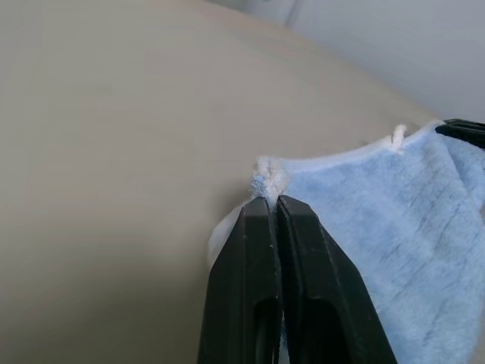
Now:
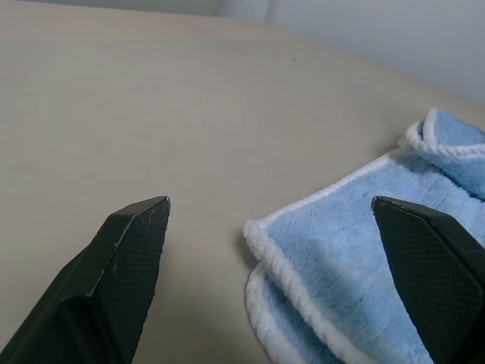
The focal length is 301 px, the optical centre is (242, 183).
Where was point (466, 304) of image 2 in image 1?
on the gripper
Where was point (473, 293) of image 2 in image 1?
on the gripper
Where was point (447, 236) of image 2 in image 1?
on the gripper
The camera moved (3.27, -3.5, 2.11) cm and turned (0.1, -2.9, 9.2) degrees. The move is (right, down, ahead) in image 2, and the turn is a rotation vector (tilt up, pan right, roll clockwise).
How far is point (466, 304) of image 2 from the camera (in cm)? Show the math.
In image 1: it moves with the camera, so can't triangulate
Estimated depth ≈ 6.0 cm
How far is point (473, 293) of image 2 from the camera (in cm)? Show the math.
In image 1: it moves with the camera, so can't triangulate
Estimated depth ≈ 5.8 cm
